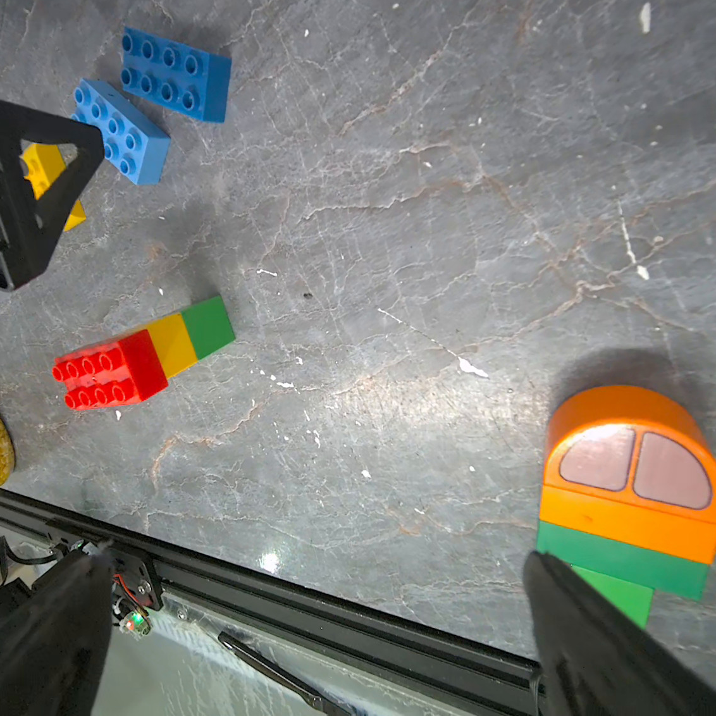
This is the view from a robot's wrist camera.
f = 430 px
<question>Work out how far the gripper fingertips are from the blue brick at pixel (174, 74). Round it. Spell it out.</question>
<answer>twenty-five centimetres</answer>
